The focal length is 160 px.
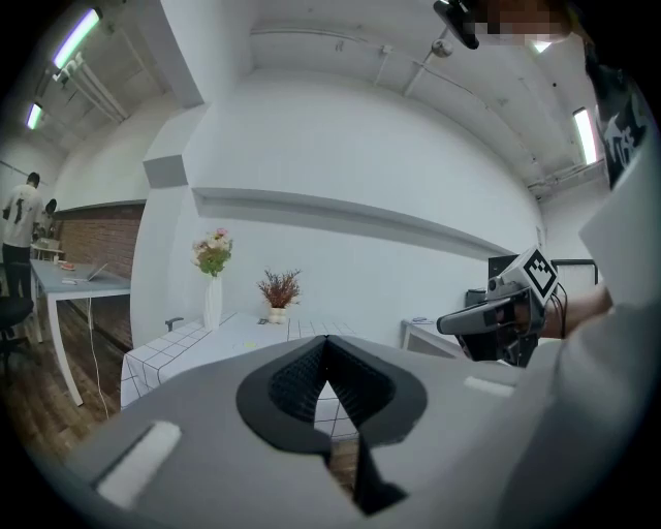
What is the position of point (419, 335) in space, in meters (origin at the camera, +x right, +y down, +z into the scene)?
(0.598, 0.477, 0.888)

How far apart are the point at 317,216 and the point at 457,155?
1610mm

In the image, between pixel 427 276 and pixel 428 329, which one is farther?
pixel 427 276

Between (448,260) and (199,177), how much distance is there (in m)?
2.03

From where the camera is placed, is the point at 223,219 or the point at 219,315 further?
the point at 223,219

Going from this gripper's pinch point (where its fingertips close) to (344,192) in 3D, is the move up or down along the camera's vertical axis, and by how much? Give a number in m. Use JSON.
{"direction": "up", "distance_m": 0.485}

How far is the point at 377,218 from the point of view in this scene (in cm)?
109.7

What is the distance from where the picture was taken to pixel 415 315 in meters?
1.10

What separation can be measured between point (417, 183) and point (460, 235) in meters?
0.61

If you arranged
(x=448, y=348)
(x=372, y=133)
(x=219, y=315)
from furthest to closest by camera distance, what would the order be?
1. (x=372, y=133)
2. (x=448, y=348)
3. (x=219, y=315)

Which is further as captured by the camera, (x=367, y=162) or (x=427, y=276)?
(x=427, y=276)

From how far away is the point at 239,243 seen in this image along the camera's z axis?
3.099 ft

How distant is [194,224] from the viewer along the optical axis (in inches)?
34.51

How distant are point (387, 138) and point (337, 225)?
2.746ft

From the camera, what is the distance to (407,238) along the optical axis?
112.7 cm

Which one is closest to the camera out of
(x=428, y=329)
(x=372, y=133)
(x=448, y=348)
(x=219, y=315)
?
(x=219, y=315)

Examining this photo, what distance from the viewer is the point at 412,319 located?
1062 millimetres

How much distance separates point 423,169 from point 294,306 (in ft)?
4.66

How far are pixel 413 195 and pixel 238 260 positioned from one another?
128.9 centimetres

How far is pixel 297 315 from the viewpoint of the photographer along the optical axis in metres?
0.97

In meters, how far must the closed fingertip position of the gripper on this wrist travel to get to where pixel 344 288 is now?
0.93

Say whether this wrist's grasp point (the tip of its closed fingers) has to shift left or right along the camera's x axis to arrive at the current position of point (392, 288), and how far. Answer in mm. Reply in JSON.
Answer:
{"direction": "right", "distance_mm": 459}

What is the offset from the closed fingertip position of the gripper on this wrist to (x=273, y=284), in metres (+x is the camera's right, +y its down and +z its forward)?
(-0.286, 0.055, 0.639)

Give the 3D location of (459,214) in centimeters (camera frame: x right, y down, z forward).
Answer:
(109.3, -41.0, 105.5)

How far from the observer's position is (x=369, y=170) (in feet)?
3.09

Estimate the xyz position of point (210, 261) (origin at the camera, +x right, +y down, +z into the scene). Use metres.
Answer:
(-0.446, -0.004, 0.504)

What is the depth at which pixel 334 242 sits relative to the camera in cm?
103.7
